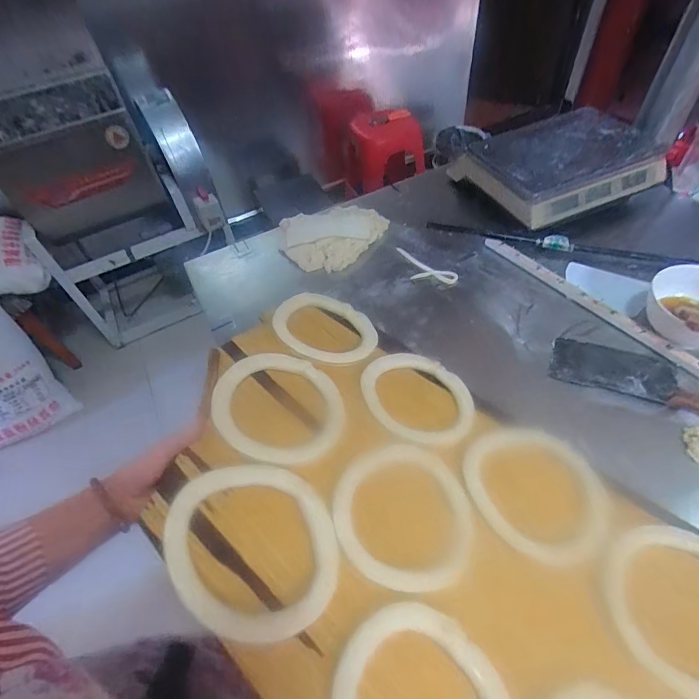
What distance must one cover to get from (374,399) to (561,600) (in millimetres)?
311

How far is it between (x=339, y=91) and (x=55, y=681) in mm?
1927

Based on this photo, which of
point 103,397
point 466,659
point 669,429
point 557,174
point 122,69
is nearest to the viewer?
point 466,659

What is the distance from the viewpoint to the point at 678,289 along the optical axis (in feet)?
2.196

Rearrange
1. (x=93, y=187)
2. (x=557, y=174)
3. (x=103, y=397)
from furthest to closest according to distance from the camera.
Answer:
(x=103, y=397)
(x=93, y=187)
(x=557, y=174)

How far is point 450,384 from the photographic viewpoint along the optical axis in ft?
2.029

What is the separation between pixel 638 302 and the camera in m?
0.740

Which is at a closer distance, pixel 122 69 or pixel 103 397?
pixel 122 69

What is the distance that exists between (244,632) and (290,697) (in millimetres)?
63

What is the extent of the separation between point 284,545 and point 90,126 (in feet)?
4.807

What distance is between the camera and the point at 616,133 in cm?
87.1

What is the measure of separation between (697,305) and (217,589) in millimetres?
805

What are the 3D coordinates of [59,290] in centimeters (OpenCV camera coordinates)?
(-120.8, -24.7, 170.5)

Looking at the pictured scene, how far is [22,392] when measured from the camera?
4.909ft

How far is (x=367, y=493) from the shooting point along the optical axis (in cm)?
46.1

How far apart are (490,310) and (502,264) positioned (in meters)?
0.139

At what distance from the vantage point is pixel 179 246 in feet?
5.960

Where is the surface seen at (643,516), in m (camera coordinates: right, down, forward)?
(0.356, 0.202, 0.497)

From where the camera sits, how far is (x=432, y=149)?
215.7 centimetres

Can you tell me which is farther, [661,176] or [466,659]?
[661,176]

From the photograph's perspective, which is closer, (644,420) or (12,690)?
(12,690)

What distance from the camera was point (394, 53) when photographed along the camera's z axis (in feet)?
6.386

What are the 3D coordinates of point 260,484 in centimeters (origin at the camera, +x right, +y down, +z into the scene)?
(-9.8, 14.8, 44.9)
